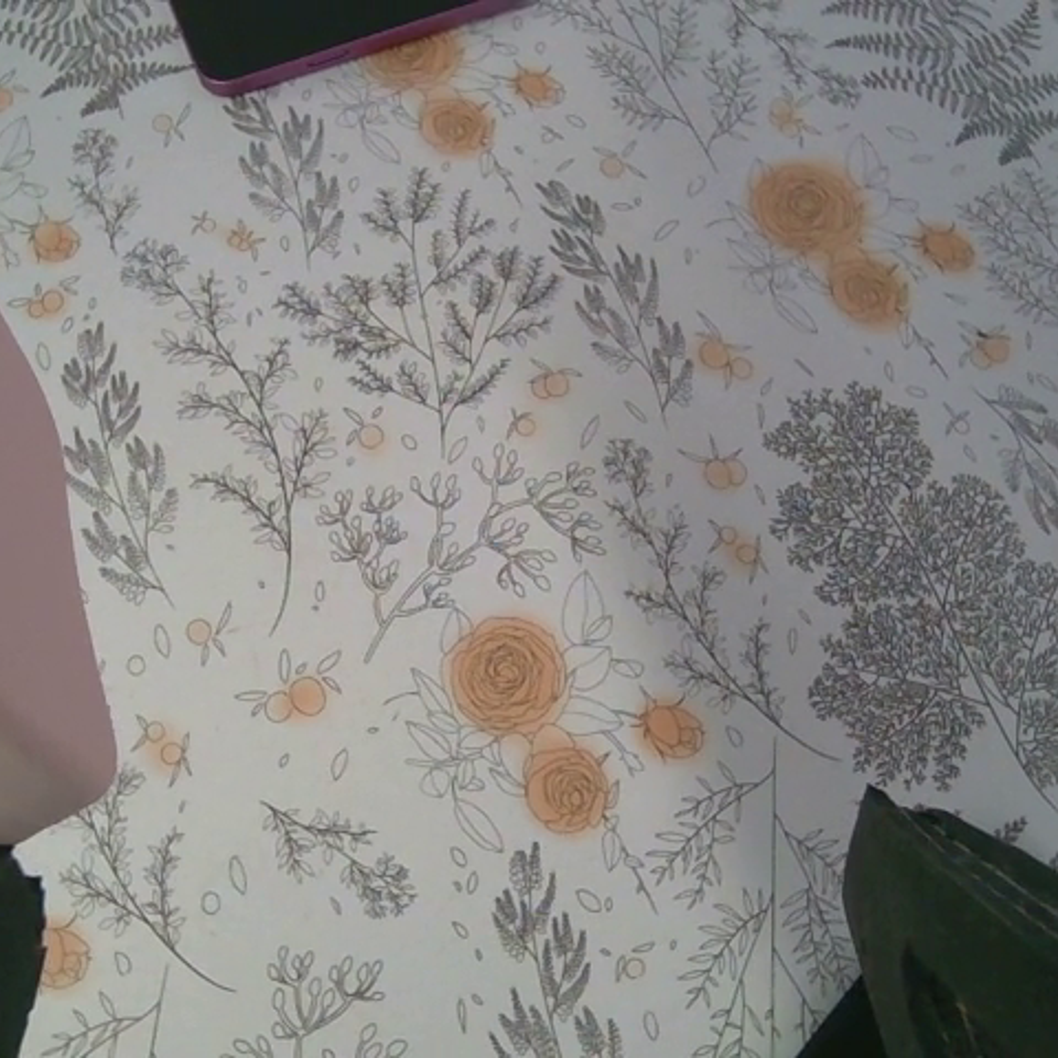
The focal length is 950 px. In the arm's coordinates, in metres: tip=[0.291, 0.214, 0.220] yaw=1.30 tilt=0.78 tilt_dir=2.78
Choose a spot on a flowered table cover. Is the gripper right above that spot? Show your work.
Flowered table cover: pixel (710, 375)
Spot straight below the gripper: (417, 871)
Error right in the image ≈ 0.106 m
Error up in the image ≈ 0.172 m
Image right, in the arm's axes = (cos(yaw), sin(yaw)) = (cos(1.30), sin(1.30)) = (0.267, 0.964)
Image up, in the arm's axes = (-sin(yaw), cos(yaw)) = (-0.964, 0.267)
Move = error right · image right + error up · image up = 0.106 · (0.267, 0.964) + 0.172 · (-0.964, 0.267) = (-0.138, 0.148) m
New position = tip + move = (0.291, 0.214) + (-0.138, 0.148) = (0.153, 0.362) m
Distance to move = √((-0.138)² + 0.148²) = 0.202 m
Lined up (within 0.02 m)? 0.202 ≥ 0.02, so no
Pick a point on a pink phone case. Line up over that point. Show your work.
Pink phone case: pixel (294, 71)
Spot straight below the gripper: (417, 871)
Error right in the image ≈ -0.053 m
Error up in the image ≈ 0.305 m
Image right, in the arm's axes = (cos(yaw), sin(yaw)) = (cos(1.30), sin(1.30)) = (0.267, 0.964)
Image up, in the arm's axes = (-sin(yaw), cos(yaw)) = (-0.964, 0.267)
Move = error right · image right + error up · image up = -0.053 · (0.267, 0.964) + 0.305 · (-0.964, 0.267) = (-0.308, 0.030) m
New position = tip + move = (0.291, 0.214) + (-0.308, 0.030) = (-0.017, 0.244) m
Distance to move = √((-0.308)² + 0.030²) = 0.309 m
Already lined up (within 0.02 m)? 0.309 ≥ 0.02, so no
